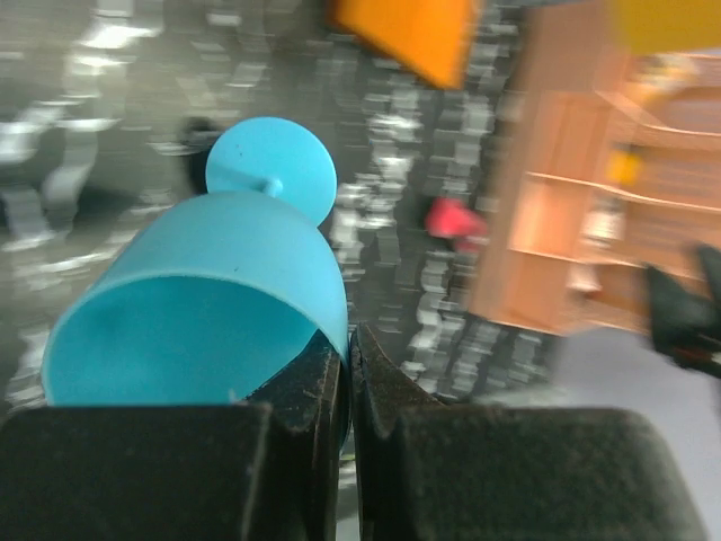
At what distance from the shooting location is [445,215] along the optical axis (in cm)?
40.0

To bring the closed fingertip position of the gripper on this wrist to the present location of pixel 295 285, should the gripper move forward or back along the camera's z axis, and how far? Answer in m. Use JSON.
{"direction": "back", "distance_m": 0.039}

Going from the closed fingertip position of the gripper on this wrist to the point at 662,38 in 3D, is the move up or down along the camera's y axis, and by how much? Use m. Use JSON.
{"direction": "up", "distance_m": 0.114}

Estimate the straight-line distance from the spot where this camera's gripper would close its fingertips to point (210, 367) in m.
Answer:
0.051

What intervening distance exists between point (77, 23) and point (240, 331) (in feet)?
0.565

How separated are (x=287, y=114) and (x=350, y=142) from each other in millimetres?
57

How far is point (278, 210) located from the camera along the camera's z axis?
5.37 inches

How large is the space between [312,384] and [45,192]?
8.13 inches

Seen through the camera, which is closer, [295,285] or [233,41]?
[295,285]

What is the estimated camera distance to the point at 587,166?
462 mm

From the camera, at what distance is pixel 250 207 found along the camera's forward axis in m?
0.130

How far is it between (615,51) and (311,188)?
328 mm

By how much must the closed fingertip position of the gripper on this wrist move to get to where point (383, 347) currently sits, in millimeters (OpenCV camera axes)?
(32, 52, 275)

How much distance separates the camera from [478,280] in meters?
0.496

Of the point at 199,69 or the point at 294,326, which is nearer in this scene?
the point at 294,326

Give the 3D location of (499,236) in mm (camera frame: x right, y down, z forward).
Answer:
(160, -41, 480)

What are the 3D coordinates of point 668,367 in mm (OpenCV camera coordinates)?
(482, 144, 665)

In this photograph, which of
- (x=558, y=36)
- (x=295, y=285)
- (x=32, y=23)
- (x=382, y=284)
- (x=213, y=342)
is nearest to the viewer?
(x=295, y=285)

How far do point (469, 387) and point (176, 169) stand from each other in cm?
43.8

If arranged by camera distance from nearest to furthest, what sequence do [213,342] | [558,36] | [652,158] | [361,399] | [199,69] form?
[361,399]
[213,342]
[199,69]
[558,36]
[652,158]

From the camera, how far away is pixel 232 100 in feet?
0.872

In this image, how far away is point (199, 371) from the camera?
0.503 ft

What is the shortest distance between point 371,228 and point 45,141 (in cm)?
22.9

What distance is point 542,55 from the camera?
0.440 metres

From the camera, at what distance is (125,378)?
0.135m

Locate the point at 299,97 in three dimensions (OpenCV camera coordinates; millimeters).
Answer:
(-35, -117, 293)

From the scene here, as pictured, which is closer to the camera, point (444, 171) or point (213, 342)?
point (213, 342)
